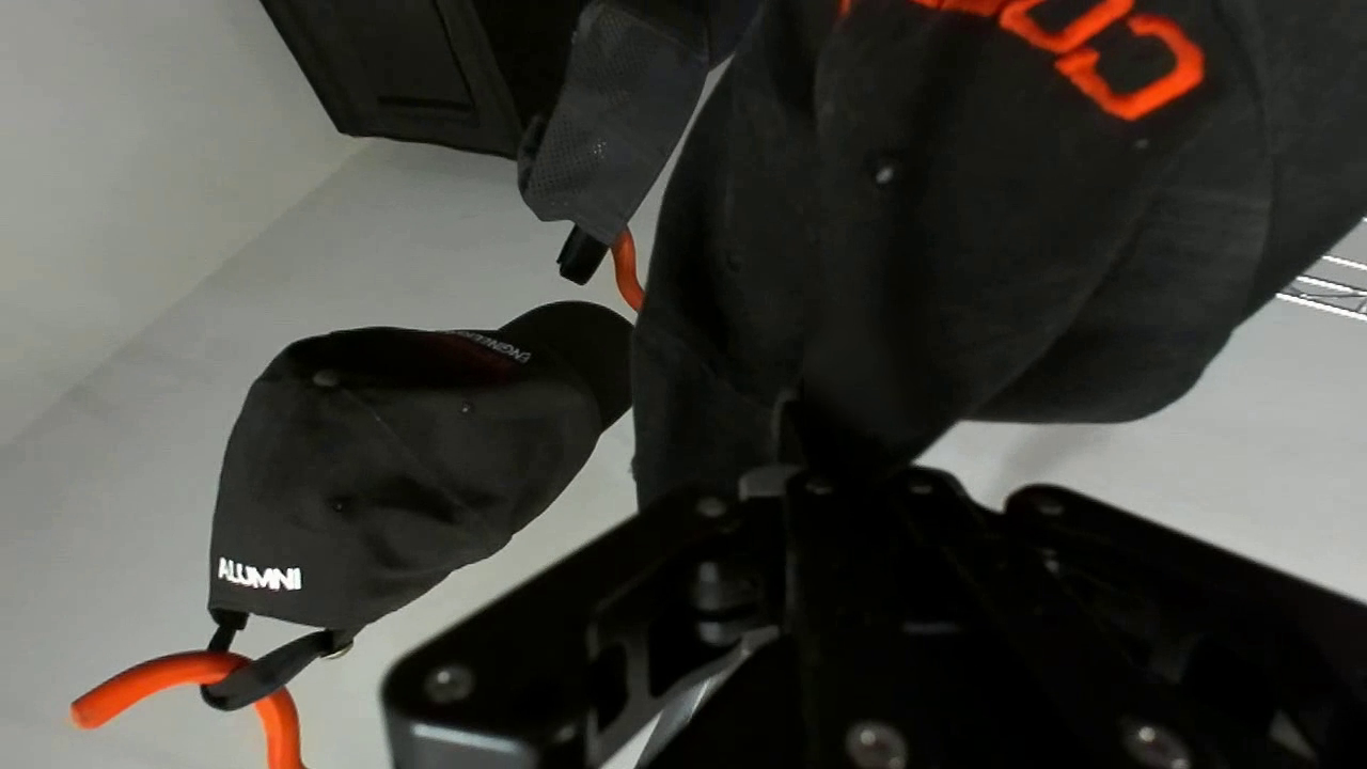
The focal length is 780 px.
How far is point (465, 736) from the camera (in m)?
0.08
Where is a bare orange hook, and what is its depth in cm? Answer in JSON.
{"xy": [187, 669], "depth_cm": 35.9}
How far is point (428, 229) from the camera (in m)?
1.37
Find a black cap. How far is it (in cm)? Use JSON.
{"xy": [414, 439], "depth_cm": 36.3}
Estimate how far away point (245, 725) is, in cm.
81.7
